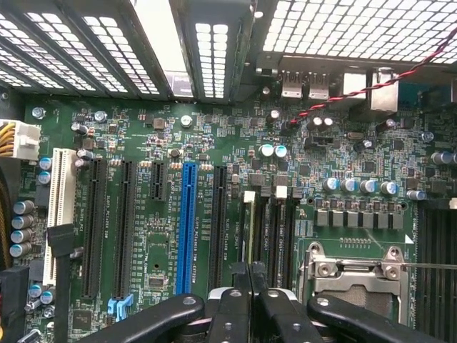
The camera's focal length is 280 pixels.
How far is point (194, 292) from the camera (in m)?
0.188
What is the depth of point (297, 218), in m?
0.193
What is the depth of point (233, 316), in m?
0.089
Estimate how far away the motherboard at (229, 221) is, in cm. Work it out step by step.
Physical span ≈ 27.0 cm
Opposite edges: (16, 219), (418, 224)
Apparent span = √((418 - 16)² + (224 - 219)²) = 402 px
Depth = focal length × physical span / apparent span = 280 × 27.0 / 402 = 18.8 cm
